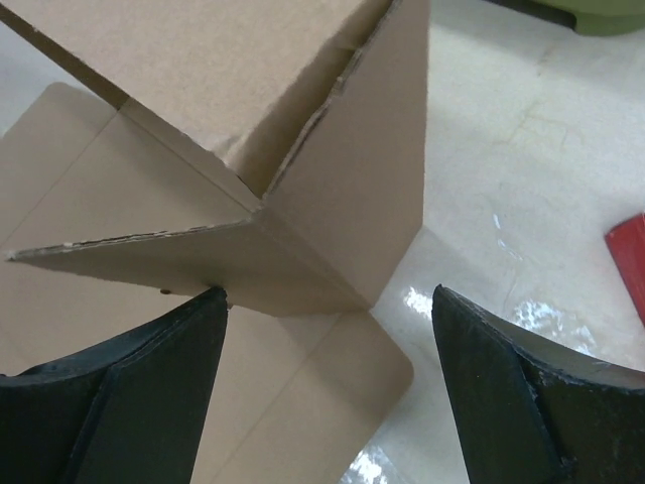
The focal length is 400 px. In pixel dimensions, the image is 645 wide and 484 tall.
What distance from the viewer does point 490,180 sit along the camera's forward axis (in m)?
0.246

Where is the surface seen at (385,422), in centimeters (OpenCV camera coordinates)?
(3.1, 9.9, 22.3)

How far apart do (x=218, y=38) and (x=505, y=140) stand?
0.723 ft

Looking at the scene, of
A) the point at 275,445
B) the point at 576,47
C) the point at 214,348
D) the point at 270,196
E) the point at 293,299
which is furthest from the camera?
the point at 576,47

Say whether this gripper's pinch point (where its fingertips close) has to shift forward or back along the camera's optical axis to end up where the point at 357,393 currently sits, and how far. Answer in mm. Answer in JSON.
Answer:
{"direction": "forward", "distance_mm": 81}

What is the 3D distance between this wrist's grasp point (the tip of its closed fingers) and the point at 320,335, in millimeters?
100

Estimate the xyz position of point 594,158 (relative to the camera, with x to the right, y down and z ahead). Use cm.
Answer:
(15.9, -5.4, 23.7)

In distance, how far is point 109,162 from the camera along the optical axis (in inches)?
12.20

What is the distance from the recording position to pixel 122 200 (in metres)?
0.298

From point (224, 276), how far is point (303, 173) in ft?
0.196

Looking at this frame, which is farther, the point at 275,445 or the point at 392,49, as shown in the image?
the point at 275,445

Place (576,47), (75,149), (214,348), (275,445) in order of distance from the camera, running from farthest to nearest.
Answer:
(75,149)
(576,47)
(275,445)
(214,348)

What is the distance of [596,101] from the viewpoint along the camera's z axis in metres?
0.245

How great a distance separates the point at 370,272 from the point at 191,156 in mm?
183

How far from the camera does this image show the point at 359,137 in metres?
0.100

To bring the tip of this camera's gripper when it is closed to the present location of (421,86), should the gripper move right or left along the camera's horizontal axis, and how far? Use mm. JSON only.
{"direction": "right", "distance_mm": 29}

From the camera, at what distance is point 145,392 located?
0.085 metres

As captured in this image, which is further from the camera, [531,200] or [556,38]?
[556,38]

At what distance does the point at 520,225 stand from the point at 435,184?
2.22 inches

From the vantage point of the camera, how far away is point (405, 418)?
0.222 m

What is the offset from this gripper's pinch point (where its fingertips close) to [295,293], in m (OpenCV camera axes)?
(-0.013, 0.002, 0.021)

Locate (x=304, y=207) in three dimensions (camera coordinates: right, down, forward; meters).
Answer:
(-0.006, -0.010, 0.093)

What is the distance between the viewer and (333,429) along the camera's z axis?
22.8 centimetres

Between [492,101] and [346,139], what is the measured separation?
20.7cm

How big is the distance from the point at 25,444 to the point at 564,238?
252 millimetres

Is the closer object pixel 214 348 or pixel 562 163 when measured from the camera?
pixel 214 348

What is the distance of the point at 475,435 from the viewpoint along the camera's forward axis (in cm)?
10.4
